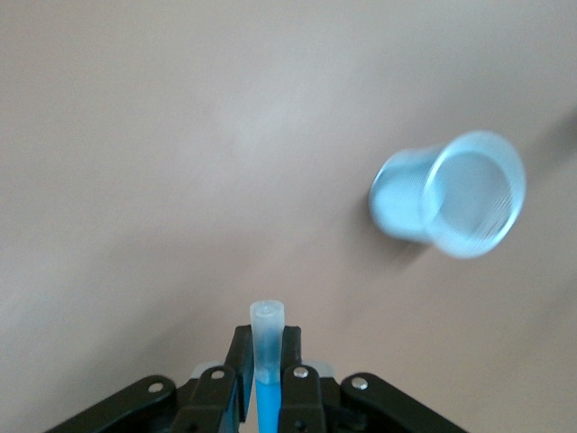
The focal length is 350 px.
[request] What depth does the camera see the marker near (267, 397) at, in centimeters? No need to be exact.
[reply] 15 centimeters
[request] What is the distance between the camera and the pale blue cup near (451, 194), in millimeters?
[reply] 346 millimeters
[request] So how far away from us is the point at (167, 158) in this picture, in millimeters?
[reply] 316 millimeters
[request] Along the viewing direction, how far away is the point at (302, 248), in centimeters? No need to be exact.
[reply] 35 centimeters
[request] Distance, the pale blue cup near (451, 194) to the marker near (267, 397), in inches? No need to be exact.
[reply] 11 inches
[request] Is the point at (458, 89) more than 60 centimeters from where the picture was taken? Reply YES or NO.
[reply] NO
